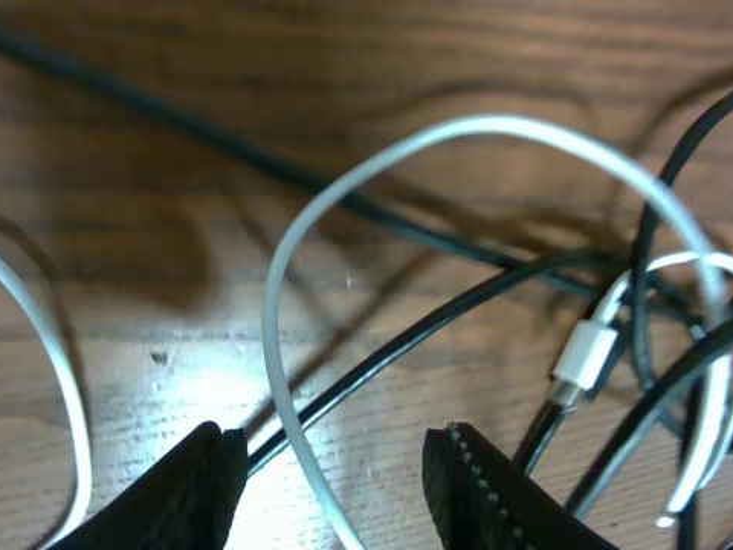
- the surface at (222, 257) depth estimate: 115 mm
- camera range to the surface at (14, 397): 108 mm
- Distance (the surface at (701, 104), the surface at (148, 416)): 175 mm
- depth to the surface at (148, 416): 119 mm
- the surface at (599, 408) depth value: 170 mm
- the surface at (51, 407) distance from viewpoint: 111 mm
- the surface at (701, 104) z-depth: 149 mm
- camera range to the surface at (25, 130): 95 mm
